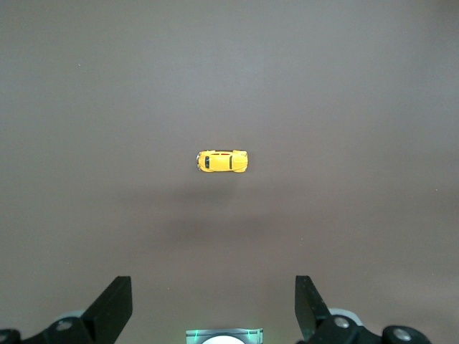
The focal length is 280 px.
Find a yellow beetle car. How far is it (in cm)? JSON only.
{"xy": [209, 160], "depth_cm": 58.5}
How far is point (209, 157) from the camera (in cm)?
58.8
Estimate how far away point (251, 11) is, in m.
0.561
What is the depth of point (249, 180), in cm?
63.0
